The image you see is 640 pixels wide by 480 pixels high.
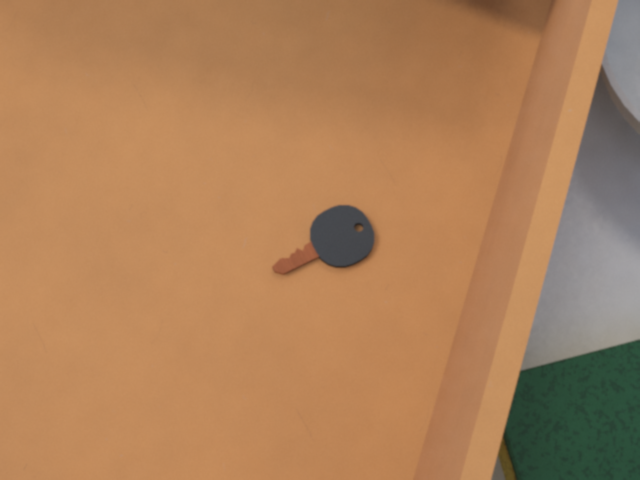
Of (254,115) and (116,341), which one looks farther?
(254,115)

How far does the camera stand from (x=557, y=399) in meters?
0.392

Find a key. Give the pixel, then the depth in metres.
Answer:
[333,240], 0.434 metres

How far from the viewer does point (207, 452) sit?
0.410 metres

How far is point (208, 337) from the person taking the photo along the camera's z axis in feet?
1.392

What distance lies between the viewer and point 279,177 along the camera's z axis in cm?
44.7

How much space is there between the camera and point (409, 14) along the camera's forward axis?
0.472 meters

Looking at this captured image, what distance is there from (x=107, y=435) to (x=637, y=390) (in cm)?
21.3

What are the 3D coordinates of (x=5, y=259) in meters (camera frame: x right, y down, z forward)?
(-0.136, 0.008, 0.435)

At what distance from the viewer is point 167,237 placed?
0.438 metres

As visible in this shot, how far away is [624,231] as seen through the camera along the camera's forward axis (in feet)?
1.452

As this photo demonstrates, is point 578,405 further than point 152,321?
No

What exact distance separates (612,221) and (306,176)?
137mm

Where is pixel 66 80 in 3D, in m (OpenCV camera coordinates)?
(-0.116, -0.073, 0.461)

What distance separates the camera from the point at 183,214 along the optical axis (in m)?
0.441

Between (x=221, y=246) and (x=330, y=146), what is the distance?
0.220 ft

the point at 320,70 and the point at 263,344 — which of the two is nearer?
the point at 263,344
